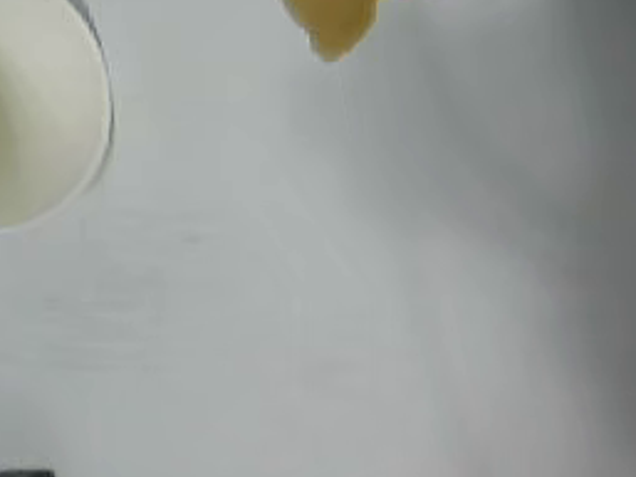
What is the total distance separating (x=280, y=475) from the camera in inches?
15.69

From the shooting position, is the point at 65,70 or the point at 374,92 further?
the point at 65,70

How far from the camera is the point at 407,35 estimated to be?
0.343 m

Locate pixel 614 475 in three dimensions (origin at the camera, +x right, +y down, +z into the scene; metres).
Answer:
(0.076, 0.061, 0.319)

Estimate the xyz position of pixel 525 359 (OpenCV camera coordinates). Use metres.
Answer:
(0.055, 0.032, 0.333)

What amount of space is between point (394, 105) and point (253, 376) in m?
0.104

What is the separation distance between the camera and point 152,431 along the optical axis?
43.7 centimetres

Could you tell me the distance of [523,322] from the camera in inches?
13.03

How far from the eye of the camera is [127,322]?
43.7 cm

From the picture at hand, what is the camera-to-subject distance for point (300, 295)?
0.383 metres

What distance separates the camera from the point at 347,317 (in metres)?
0.372

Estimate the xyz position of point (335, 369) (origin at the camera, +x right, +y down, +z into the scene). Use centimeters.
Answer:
(0.5, 3.9, 37.8)

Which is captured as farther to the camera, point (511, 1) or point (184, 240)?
point (184, 240)

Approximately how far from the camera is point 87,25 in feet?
1.413

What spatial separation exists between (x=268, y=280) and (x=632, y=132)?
133 millimetres

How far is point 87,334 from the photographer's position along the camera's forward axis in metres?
0.452

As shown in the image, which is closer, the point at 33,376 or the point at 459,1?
the point at 459,1

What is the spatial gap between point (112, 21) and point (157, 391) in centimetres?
12.4

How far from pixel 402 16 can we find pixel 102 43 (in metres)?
0.124

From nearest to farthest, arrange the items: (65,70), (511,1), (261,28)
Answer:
(511,1) → (261,28) → (65,70)

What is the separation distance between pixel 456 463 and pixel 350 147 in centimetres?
9.4

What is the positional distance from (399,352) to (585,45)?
0.344 feet

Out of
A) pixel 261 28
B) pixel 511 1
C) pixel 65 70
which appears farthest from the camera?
pixel 65 70
